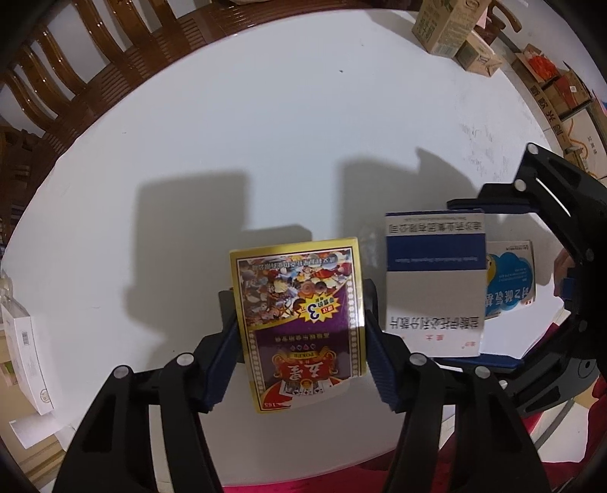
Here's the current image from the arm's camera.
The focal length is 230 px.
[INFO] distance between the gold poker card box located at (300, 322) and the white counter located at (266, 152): 12.7 cm
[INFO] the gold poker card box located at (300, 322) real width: 5.5 cm
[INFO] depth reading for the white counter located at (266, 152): 16.2 cm
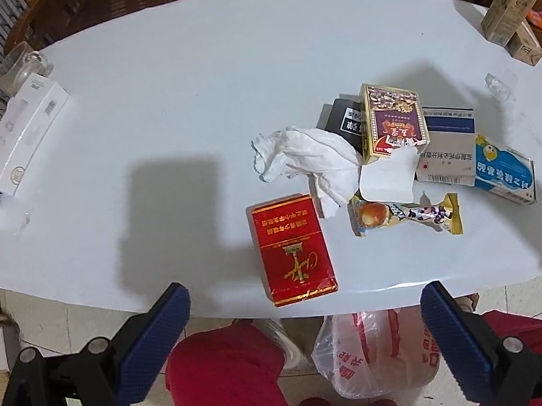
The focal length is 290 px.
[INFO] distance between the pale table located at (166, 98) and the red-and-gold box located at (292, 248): 24.1 cm
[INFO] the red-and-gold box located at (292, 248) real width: 5.6 cm
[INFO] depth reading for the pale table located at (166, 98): 31.0 cm
